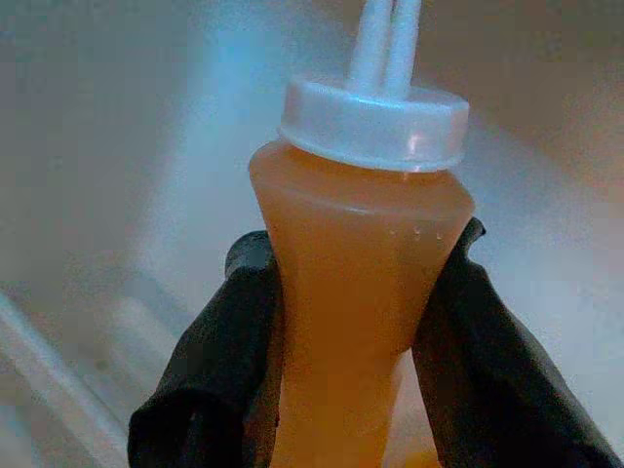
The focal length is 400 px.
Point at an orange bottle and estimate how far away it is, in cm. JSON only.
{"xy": [367, 214], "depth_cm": 6.0}
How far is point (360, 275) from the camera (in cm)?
6.5
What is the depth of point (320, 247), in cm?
6.4
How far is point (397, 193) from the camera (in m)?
0.062
